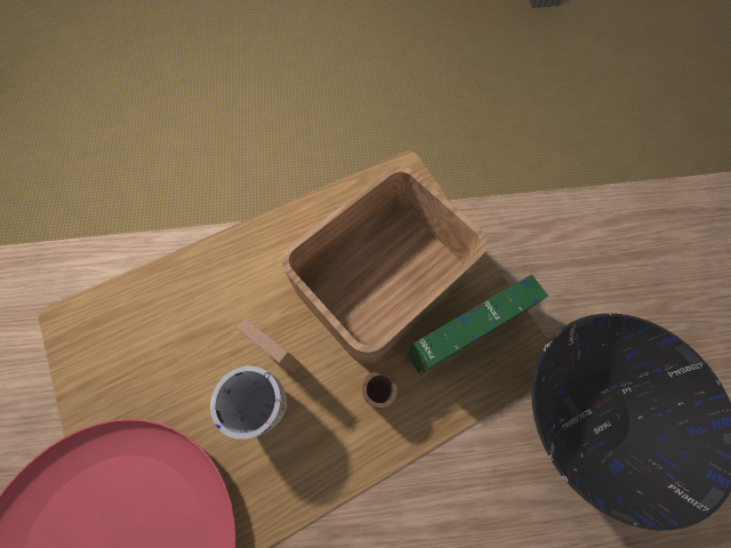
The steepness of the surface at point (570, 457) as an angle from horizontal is 48°.
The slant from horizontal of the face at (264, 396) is 0°.
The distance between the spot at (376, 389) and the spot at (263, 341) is 15 cm.
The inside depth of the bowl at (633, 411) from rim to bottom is 7 cm.
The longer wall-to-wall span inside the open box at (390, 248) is 18 cm.
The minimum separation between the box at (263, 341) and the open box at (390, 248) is 5 cm.
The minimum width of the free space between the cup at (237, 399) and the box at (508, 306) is 14 cm.
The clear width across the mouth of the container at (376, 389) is 3 cm.
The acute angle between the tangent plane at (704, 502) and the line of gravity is 25°.
